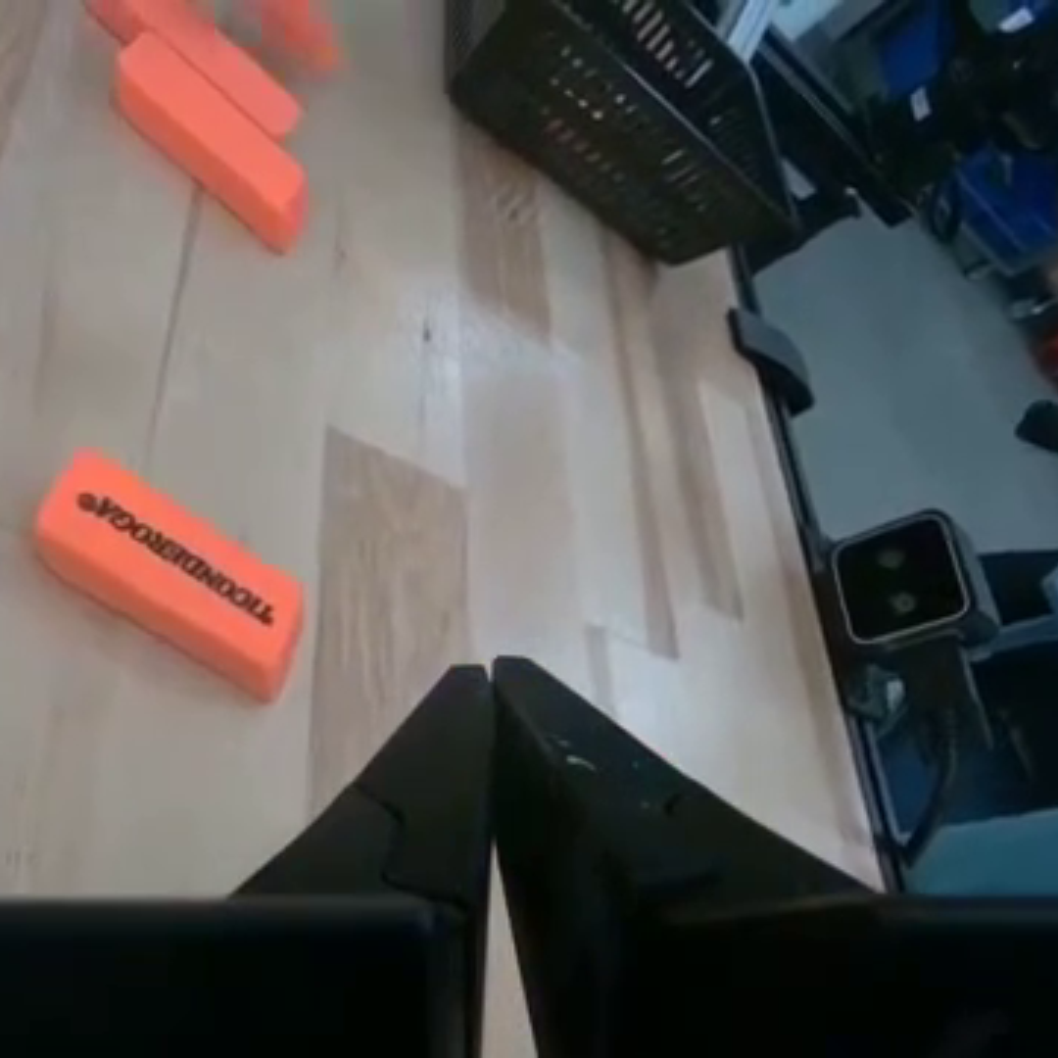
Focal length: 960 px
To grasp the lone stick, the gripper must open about 23 millimetres.
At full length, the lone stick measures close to 54 millimetres.
